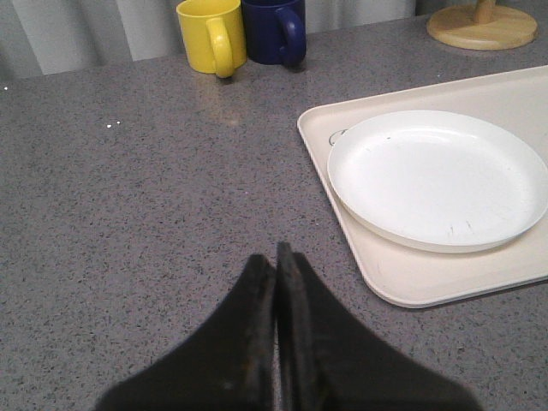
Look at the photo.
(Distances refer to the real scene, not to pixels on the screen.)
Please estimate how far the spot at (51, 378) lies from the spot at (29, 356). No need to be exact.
1 in
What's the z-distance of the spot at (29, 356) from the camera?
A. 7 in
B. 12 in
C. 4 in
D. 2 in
B.
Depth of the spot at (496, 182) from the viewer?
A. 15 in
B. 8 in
A.
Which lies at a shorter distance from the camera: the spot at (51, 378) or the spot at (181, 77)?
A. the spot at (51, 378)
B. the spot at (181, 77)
A.
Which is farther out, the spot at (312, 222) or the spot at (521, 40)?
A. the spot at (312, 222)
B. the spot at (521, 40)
B.
